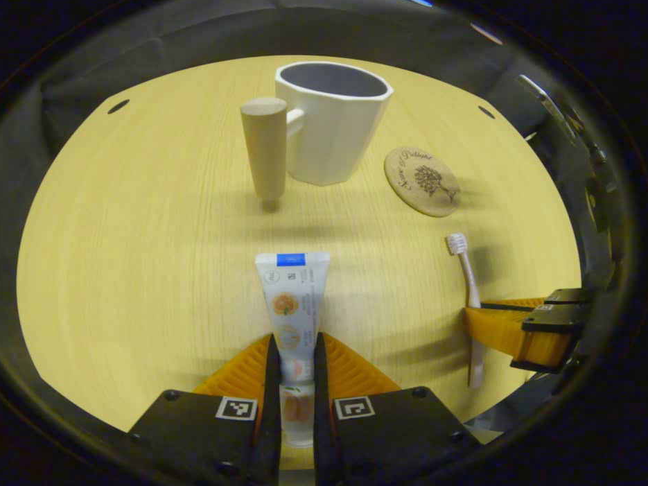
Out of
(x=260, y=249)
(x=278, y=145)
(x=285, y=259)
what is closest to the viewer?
(x=278, y=145)

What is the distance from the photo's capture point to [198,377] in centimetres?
11.8

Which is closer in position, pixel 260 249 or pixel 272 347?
pixel 272 347

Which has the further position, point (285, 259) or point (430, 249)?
point (430, 249)

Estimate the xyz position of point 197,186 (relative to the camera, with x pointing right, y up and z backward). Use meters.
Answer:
(-0.116, 0.060, -0.174)

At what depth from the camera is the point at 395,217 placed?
18.9 centimetres

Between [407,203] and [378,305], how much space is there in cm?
10.9

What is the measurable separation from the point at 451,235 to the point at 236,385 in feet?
0.691

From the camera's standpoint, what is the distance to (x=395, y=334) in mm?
153

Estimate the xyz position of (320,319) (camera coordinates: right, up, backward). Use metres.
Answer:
(-0.001, -0.063, -0.149)

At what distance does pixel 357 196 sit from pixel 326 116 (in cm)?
9.1

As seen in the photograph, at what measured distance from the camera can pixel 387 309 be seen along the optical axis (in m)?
0.159

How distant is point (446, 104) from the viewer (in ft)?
1.043

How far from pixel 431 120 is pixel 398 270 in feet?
0.945

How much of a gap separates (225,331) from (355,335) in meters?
0.096

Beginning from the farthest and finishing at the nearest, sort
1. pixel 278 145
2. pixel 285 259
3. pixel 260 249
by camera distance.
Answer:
pixel 260 249, pixel 285 259, pixel 278 145

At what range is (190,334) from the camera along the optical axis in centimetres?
13.0

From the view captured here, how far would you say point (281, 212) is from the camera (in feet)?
0.573

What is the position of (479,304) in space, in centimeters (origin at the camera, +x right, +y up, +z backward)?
(14.9, -6.3, -16.2)

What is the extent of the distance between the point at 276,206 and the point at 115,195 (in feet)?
0.644

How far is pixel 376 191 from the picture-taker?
0.641 feet

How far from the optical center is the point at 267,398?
0.068 meters

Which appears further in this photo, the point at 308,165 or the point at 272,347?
the point at 308,165
